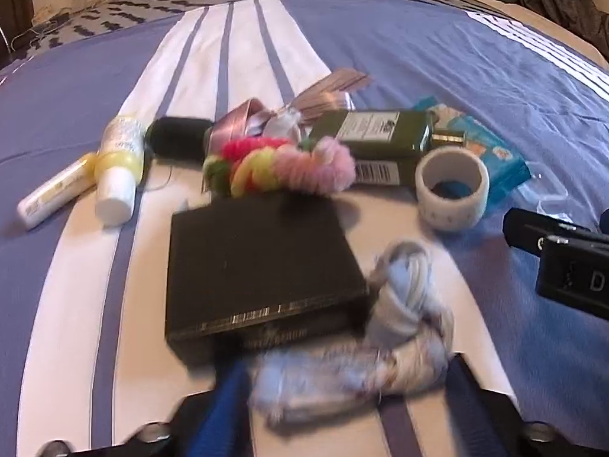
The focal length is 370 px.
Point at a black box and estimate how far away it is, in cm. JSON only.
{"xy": [261, 267], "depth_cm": 12.9}
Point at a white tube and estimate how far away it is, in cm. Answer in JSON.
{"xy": [52, 189], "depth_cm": 16.5}
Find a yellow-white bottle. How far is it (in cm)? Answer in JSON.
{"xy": [121, 170], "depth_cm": 16.7}
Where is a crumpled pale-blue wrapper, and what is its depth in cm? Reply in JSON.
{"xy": [347, 360], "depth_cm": 11.3}
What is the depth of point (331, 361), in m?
0.112
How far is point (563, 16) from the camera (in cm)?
86.3
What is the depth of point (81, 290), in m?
0.139
